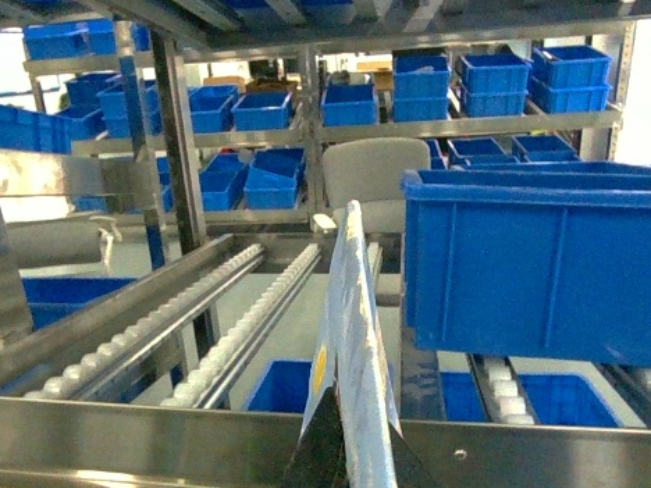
Camera distance of the large blue bin located at (561,264)?
A. 133.1 cm B. 35.6 cm C. 85.8 cm D. 55.2 cm
=> D.
Along the viewing direction, how far away is the spot at pixel (219,53)?
A. 120.6 cm B. 76.1 cm
=> A.
I need to know which of the spot at pixel (124,193) and the spot at pixel (502,376) is farther from the camera.
A. the spot at pixel (124,193) B. the spot at pixel (502,376)
=> A.
